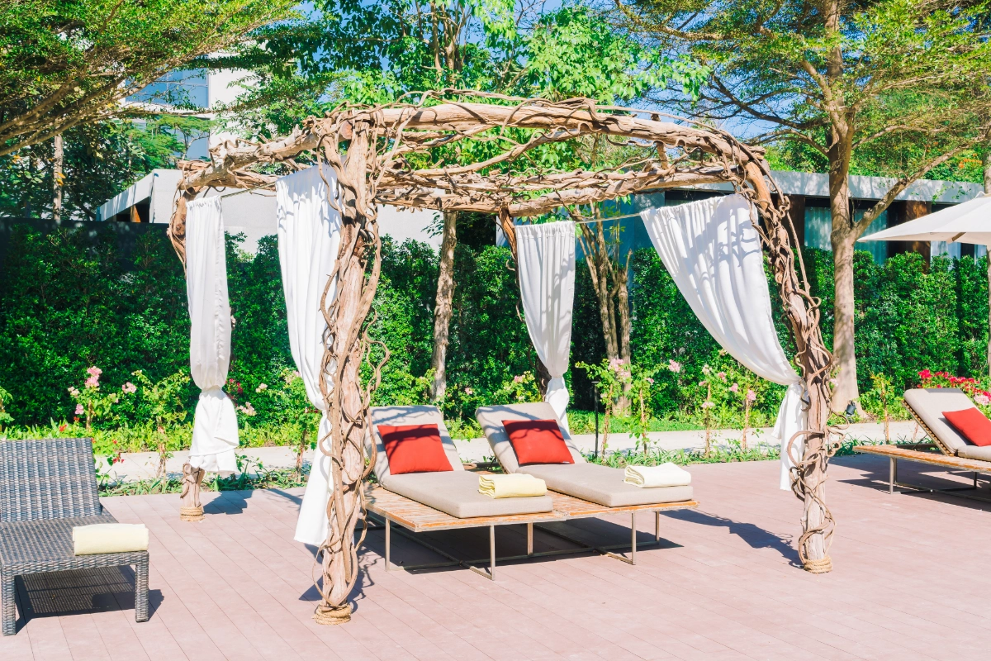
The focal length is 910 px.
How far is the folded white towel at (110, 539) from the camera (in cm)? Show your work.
Edges: (72, 540), (148, 535)
Physical size ≈ 38.0 cm
Size in pixels = √((148 - 72)² + (540 - 535)²) = 76 px
Depth = focal length · physical size / size in pixels = 910 · 38.0 / 76 = 455.0 cm
